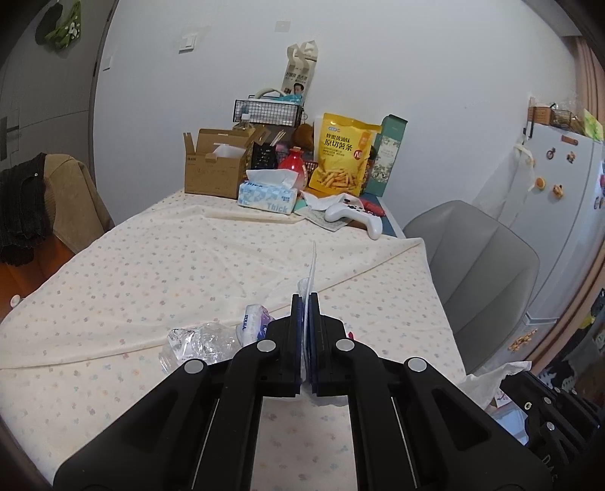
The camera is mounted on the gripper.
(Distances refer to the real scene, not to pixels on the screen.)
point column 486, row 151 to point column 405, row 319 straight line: 105 centimetres
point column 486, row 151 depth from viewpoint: 81 centimetres
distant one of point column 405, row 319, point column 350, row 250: point column 350, row 250
